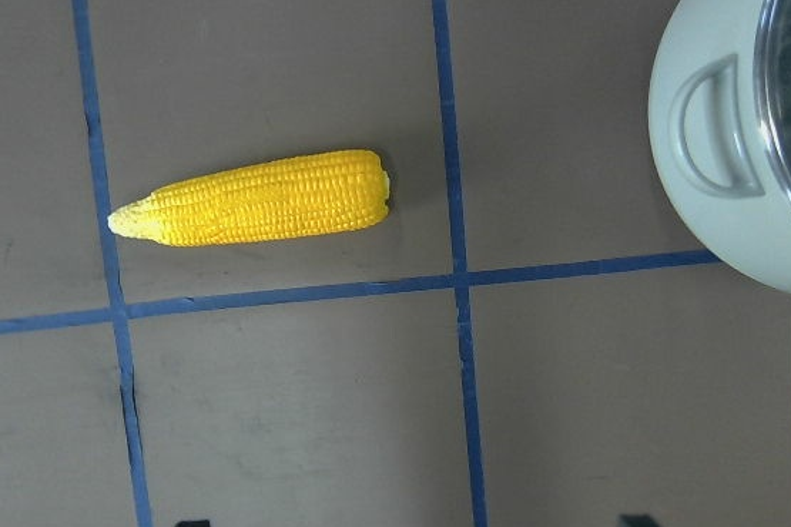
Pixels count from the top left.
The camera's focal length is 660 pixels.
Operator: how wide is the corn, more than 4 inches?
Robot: nope
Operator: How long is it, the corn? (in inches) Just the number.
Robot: 7.1
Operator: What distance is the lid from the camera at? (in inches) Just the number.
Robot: 12.7
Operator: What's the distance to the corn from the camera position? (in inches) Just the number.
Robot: 16.0
